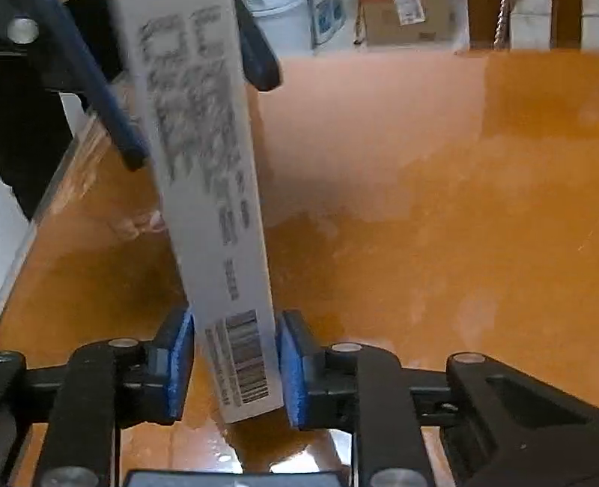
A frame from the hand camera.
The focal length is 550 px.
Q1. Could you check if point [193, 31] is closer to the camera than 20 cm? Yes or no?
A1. yes

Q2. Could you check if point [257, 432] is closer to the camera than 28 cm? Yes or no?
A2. yes

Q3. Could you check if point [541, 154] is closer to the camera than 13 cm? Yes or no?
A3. no

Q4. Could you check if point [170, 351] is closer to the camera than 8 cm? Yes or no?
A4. no

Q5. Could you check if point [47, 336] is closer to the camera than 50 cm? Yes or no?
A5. yes

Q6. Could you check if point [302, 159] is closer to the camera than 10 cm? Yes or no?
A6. no

